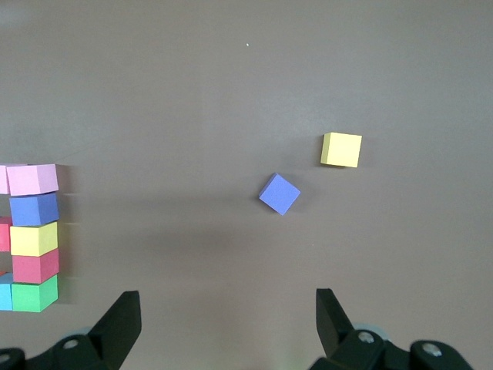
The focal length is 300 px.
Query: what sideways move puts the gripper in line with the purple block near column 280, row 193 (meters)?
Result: It's 0.077 m right.
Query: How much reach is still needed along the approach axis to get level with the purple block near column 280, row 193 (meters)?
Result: I'd say 0.429 m.
